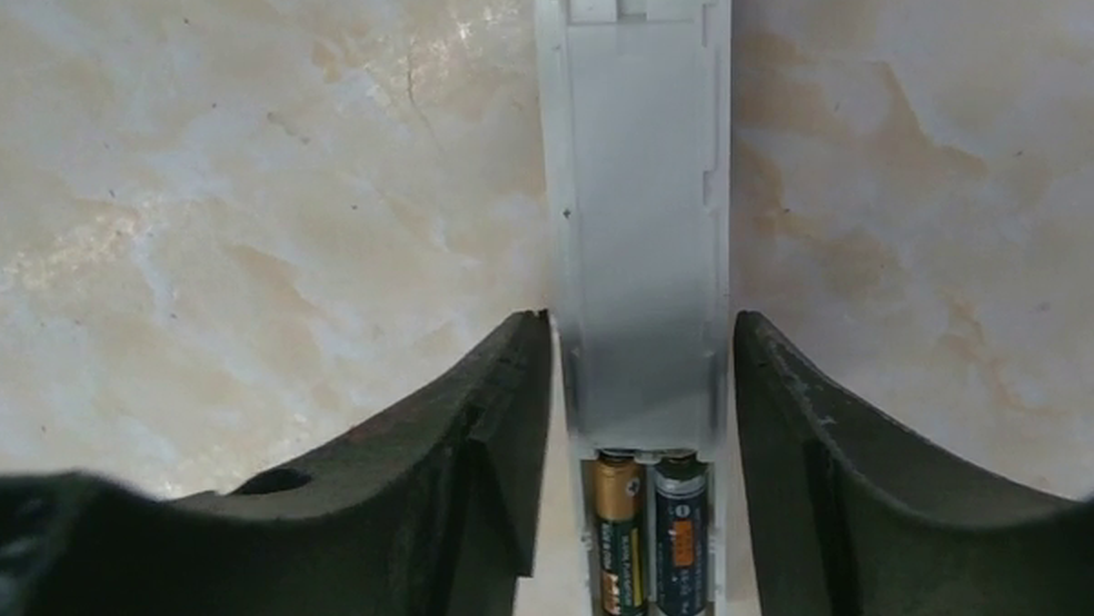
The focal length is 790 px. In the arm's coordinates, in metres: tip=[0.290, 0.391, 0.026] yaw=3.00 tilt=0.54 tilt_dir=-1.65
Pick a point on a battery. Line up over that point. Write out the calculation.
Battery: pixel (682, 471)
Where the gripper would land: (637, 326)
Error right in the picture ~ 0.009 m
Error up in the picture ~ -0.023 m
Picture right, in the arm's axes = (cos(yaw), sin(yaw)) = (cos(3.00), sin(3.00)) = (-0.990, 0.141)
Picture up, in the arm's axes = (-sin(yaw), cos(yaw)) = (-0.141, -0.990)
Move = error right * picture right + error up * picture up = 0.009 * (-0.990, 0.141) + (-0.023) * (-0.141, -0.990) = (-0.006, 0.024) m
New position = tip + move = (0.290, 0.391) + (-0.006, 0.024) = (0.284, 0.415) m
Distance to move = sqrt((-0.006)**2 + 0.024**2) = 0.025 m
Lined up to begin with (within 0.02 m)? 0.025 >= 0.02, so no
